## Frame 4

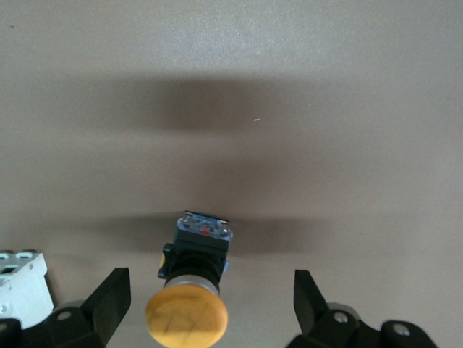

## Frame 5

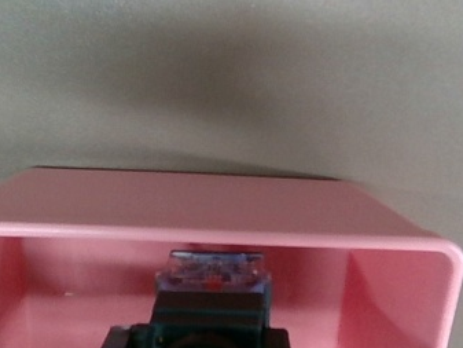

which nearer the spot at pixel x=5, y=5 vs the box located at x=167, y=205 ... the box located at x=167, y=205
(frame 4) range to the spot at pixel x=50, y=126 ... 17.5 cm
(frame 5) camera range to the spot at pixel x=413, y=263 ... 16.4 cm
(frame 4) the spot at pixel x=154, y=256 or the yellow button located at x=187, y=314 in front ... the yellow button located at x=187, y=314
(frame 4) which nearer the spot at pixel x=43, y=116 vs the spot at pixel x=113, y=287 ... the spot at pixel x=113, y=287
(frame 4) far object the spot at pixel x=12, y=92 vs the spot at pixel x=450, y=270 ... the spot at pixel x=450, y=270
